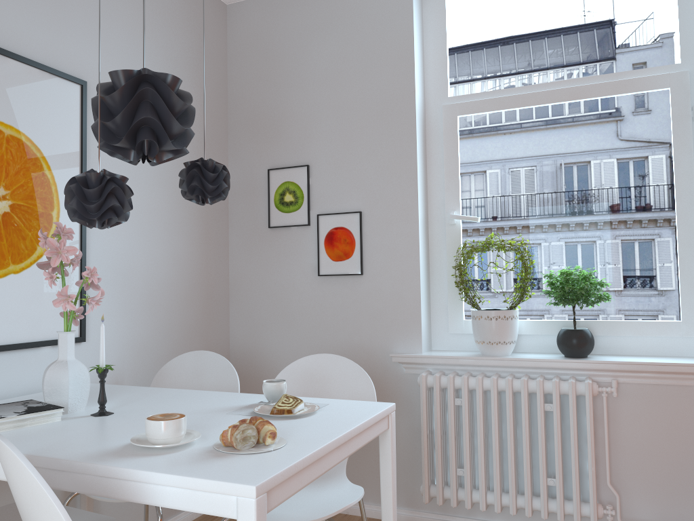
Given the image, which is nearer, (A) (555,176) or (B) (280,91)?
(A) (555,176)

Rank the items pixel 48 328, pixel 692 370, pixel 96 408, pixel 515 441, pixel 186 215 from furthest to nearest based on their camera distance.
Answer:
pixel 186 215, pixel 515 441, pixel 692 370, pixel 48 328, pixel 96 408

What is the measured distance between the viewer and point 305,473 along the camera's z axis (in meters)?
1.30

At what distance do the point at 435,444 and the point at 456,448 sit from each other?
0.10 metres

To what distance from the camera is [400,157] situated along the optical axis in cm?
298

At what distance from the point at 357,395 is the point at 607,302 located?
120 cm

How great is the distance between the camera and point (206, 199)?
203cm

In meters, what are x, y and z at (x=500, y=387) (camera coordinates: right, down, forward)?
(0.76, 0.59, 2.65)

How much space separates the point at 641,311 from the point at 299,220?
5.54ft

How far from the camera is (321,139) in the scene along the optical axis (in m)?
3.17

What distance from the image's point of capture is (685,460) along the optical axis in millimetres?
2433

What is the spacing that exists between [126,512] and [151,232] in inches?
48.3

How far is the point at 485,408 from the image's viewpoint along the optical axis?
271cm

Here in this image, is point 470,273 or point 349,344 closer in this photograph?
point 470,273

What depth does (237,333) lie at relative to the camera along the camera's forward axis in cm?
333

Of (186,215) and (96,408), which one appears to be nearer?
(96,408)

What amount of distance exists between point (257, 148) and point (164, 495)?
238cm

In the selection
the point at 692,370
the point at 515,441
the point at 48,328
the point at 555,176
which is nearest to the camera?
the point at 48,328

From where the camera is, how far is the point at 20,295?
2.13m

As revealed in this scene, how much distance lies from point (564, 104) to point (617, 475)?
5.48 ft

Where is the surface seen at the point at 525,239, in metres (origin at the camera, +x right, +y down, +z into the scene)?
(0.94, -0.07, 2.89)

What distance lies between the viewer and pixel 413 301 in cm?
292

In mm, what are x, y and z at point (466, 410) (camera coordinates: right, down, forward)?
(611, 696, 2666)
